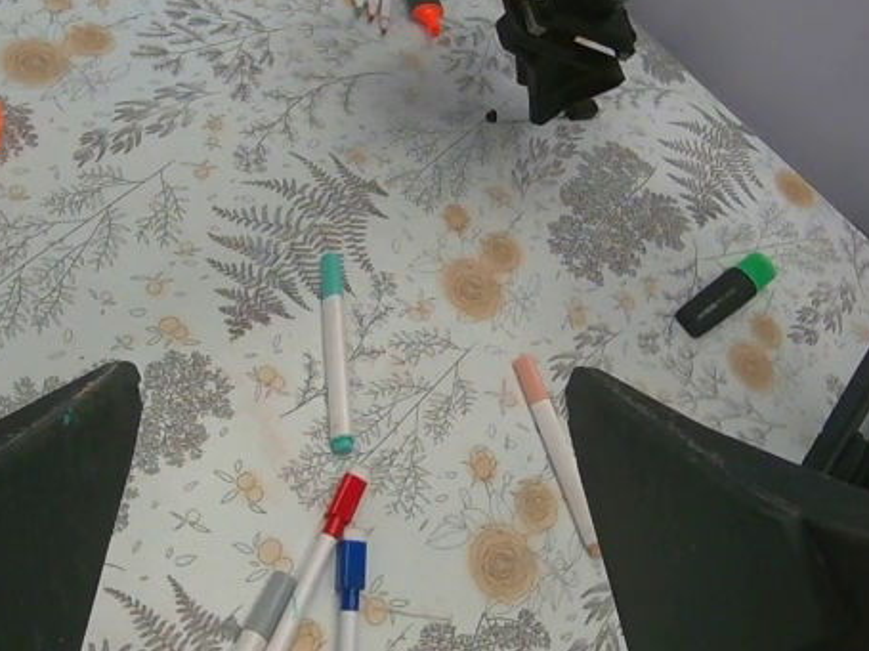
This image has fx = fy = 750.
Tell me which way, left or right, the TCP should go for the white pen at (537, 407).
Right
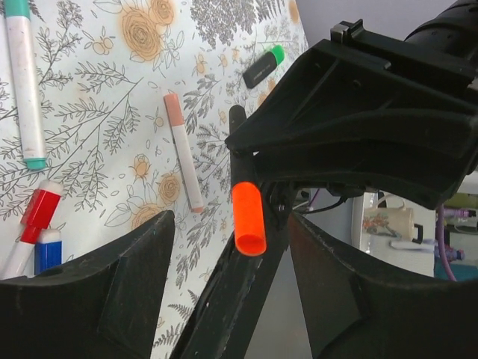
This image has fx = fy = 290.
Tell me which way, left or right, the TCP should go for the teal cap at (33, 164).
Left
